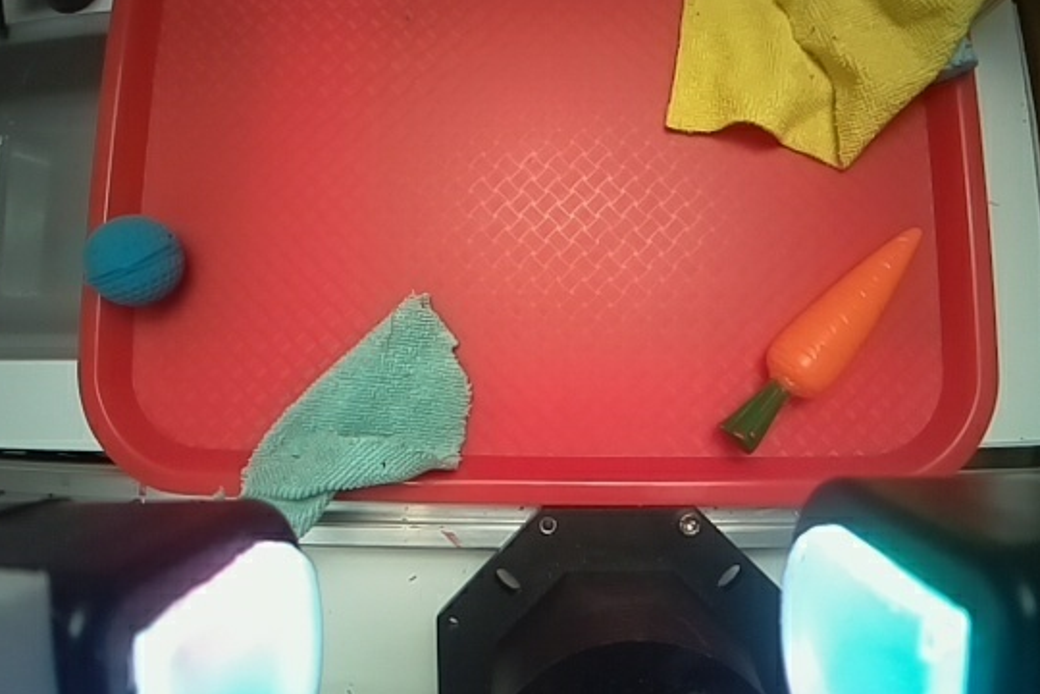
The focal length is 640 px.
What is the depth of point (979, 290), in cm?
31.1
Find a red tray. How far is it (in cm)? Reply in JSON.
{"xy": [522, 186], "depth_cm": 33.8}
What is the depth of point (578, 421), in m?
0.32
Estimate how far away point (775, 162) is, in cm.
33.6
